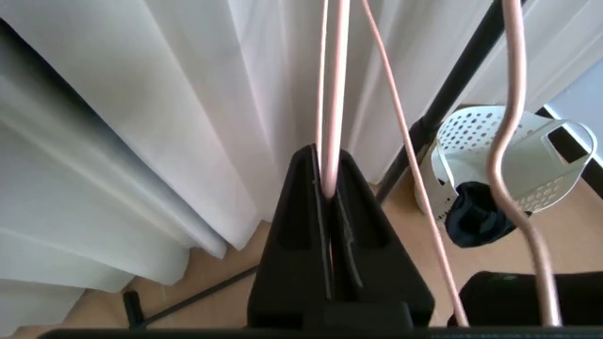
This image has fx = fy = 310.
When you look at this photo, can you tell me which of the two, the point at <258, 37> or the point at <165, 315>, is positioned farther away from the camera that took it?
Answer: It would be the point at <165, 315>.
Answer this for the image: the point at <545, 107> closer to the camera than the point at <224, 318>?
Answer: No.
Of the point at <179, 59> and the point at <216, 272>, which is a longer way from the camera?
Answer: The farther one is the point at <216, 272>.
Measure how far the point at <179, 325> and the point at <258, 37> are from each other. (Unit: cm)
Answer: roughly 101.6 centimeters
At what distance from the camera does the point at <179, 325> appear? (Unit: cm)
Answer: Somewhere near 104.7 centimeters.
